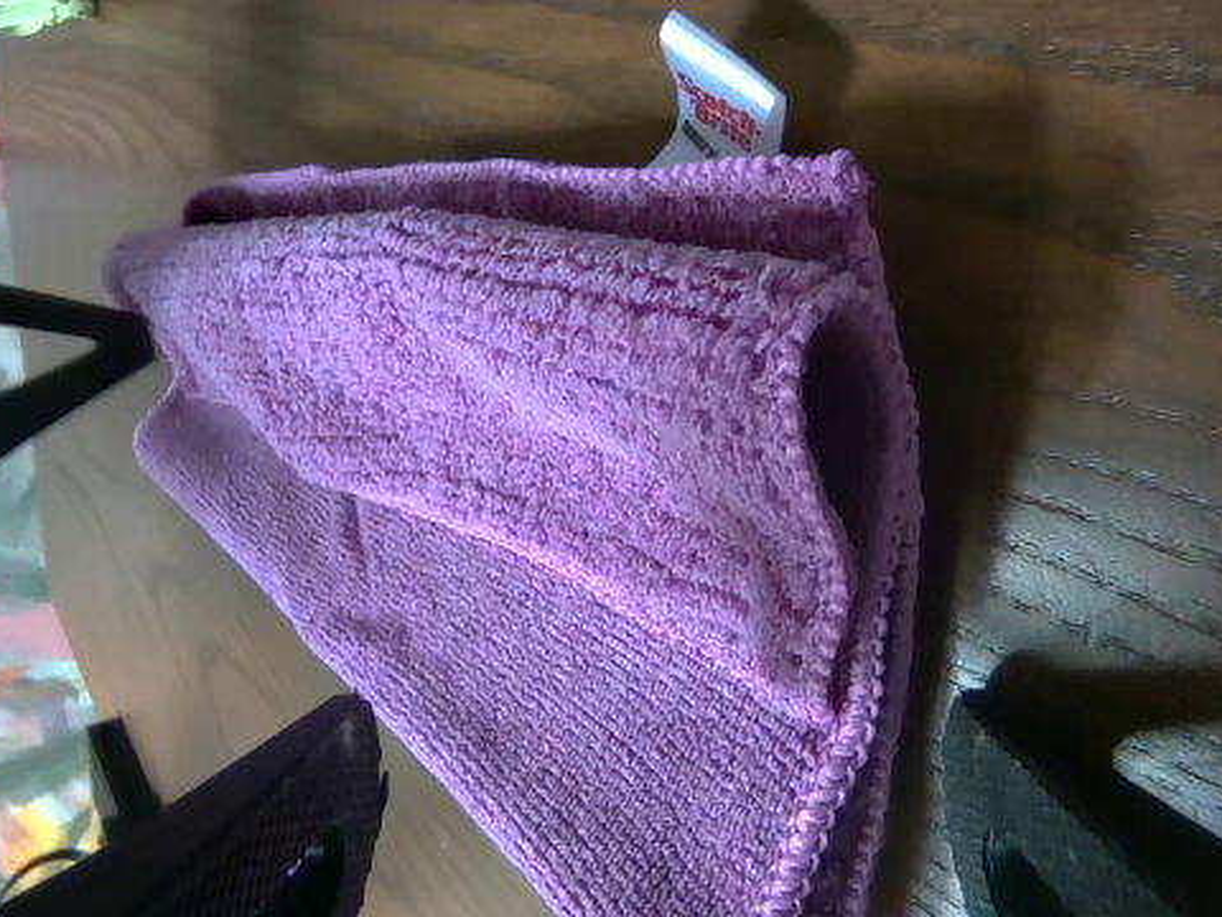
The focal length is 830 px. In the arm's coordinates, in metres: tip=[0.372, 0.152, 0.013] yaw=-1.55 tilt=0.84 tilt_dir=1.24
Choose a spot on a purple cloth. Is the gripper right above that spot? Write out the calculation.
Purple cloth: pixel (528, 431)
Going straight down, the gripper lands at: (760, 705)
Offset right in the picture ≈ -0.044 m
Offset up in the picture ≈ 0.032 m
Picture right, in the arm's axes = (cos(yaw), sin(yaw)) = (cos(-1.55), sin(-1.55)) = (0.021, -1.000)
Picture up, in the arm's axes = (-sin(yaw), cos(yaw)) = (1.000, 0.021)
Move = offset right · picture right + offset up · picture up = -0.044 · (0.021, -1.000) + 0.032 · (1.000, 0.021) = (0.031, 0.045) m
Goal = tip + move = (0.372, 0.152) + (0.031, 0.045) = (0.403, 0.197) m
Length of the move = √(0.031² + 0.045²) = 0.055 m
Lined up (within 0.02 m)? 0.055 ≥ 0.02, so no
